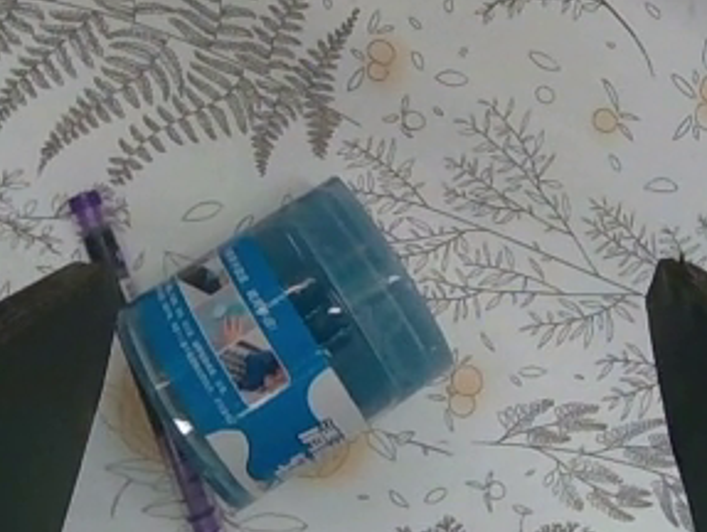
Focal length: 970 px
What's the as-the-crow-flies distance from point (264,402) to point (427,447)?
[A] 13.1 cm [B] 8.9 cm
B

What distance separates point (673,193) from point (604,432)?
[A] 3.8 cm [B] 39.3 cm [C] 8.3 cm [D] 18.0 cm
C

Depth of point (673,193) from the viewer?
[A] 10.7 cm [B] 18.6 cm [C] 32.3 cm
C

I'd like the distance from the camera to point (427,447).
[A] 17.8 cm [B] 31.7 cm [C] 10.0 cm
B

